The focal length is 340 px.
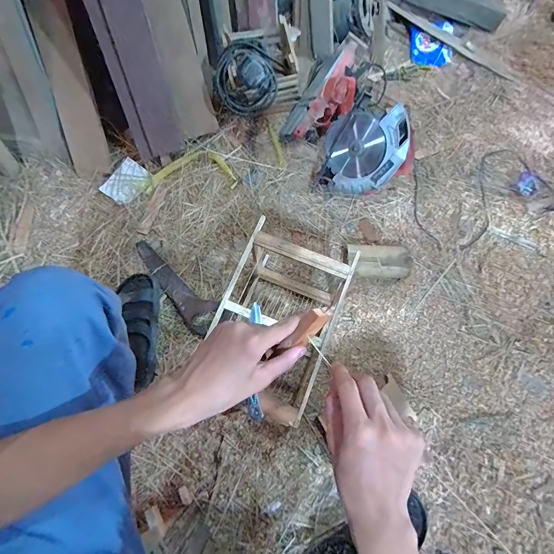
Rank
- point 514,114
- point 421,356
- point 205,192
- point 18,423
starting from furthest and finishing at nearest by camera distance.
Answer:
point 514,114, point 205,192, point 421,356, point 18,423

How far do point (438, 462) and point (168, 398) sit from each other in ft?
2.281

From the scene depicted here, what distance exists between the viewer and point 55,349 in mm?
342

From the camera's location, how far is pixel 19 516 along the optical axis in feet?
0.989

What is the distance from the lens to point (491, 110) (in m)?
1.119

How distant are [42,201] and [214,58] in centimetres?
66.5

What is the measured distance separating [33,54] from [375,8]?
1018mm

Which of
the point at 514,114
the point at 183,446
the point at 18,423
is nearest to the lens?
the point at 18,423

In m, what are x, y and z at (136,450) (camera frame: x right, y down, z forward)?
(-0.312, 0.385, 0.763)

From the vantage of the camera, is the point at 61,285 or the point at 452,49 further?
the point at 452,49

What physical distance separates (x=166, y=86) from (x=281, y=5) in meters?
0.683

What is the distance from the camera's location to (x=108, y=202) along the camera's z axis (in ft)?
3.308

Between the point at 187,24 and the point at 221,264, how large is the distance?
0.640m

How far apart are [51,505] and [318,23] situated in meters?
1.348

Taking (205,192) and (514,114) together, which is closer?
(205,192)

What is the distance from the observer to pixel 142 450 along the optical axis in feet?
2.484

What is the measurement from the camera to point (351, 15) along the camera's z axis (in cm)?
111.0

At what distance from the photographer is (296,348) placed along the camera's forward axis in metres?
0.376

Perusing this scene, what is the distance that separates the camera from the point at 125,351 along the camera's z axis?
42.5 cm

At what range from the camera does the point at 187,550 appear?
22.05 inches

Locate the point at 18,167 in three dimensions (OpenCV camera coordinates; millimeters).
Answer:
(-779, -330, 1038)

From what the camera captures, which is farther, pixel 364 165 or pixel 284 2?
pixel 284 2

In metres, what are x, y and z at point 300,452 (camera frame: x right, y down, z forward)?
(0.052, 0.387, 0.759)
